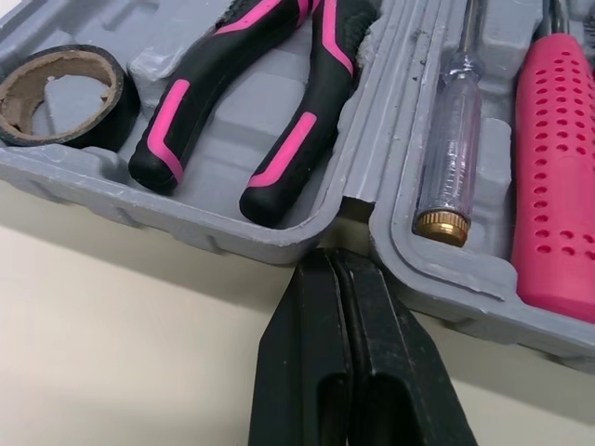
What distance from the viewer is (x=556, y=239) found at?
0.280ft

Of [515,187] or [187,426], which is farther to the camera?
[515,187]

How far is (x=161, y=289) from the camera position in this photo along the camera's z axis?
0.321ft

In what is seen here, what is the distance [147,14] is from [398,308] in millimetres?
144

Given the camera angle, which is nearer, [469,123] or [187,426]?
[187,426]

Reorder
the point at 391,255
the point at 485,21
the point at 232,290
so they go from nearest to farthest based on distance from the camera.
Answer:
the point at 391,255 → the point at 232,290 → the point at 485,21

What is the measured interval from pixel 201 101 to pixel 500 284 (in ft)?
0.299

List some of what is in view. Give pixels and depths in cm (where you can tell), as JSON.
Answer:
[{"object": "clear-handled screwdriver", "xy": [450, 148]}, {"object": "tool case", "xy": [200, 226], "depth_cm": 8.1}]

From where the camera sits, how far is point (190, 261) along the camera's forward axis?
10.2cm

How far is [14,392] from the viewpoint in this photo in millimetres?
86

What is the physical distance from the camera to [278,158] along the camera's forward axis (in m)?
0.091

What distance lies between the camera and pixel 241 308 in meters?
0.096

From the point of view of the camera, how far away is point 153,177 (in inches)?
3.68

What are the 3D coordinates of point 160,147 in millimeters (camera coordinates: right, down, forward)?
(-36, -19, 93)

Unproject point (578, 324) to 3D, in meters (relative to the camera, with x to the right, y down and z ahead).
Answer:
(0.055, 0.020, 0.072)

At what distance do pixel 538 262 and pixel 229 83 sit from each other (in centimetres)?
10.1

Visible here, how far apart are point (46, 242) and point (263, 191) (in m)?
0.067

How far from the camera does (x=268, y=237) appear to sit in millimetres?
78
